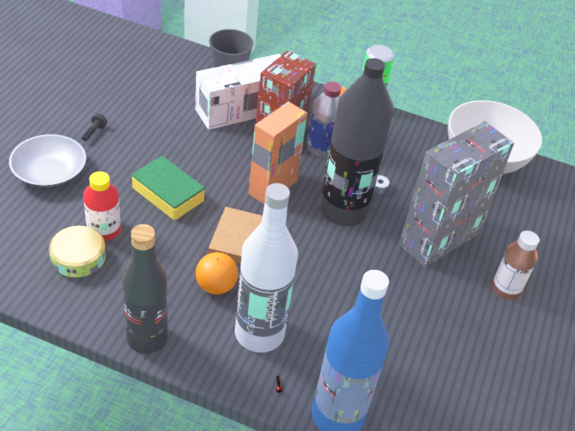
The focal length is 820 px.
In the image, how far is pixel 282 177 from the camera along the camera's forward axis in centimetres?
142.9

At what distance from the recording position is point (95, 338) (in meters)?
1.214

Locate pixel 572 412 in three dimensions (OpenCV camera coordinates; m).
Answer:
(0.419, 0.290, 1.207)

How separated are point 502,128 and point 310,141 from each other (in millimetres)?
386

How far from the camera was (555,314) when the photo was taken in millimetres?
1333

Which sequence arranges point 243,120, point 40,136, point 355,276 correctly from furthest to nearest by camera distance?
point 243,120, point 40,136, point 355,276

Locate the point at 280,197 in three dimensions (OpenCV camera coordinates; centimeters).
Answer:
(-0.9, -2.3, 102.9)

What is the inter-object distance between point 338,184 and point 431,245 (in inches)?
7.16

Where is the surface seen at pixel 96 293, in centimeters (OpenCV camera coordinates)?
(-29.5, 12.1, 127.1)

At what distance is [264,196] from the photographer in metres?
1.426

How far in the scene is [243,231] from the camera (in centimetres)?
136.1

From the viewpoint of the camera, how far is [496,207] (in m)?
1.492

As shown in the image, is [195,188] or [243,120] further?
[243,120]

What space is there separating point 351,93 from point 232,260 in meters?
0.316

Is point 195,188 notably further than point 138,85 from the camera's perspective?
No

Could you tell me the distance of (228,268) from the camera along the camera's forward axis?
49.59 inches

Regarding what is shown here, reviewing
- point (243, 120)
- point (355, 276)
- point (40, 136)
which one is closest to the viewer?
point (355, 276)

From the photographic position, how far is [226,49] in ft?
5.514

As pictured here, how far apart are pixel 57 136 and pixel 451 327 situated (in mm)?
757

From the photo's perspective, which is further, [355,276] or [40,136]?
[40,136]

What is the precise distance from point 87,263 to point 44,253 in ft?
0.307

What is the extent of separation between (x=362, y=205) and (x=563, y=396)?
1.436ft

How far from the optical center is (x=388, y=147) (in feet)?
5.176
